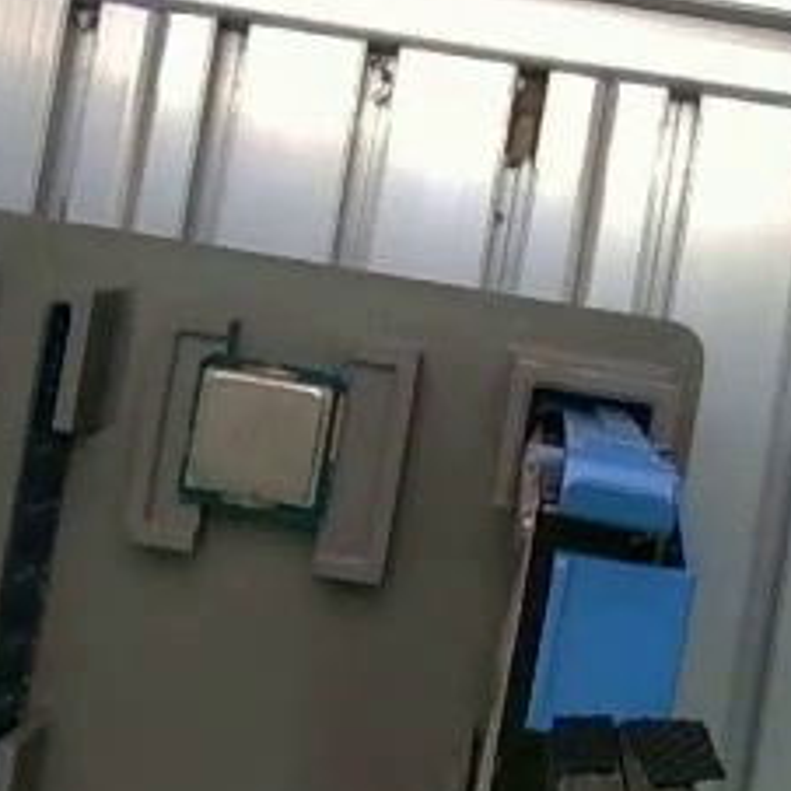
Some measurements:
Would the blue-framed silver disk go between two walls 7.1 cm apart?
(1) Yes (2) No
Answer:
(1) Yes
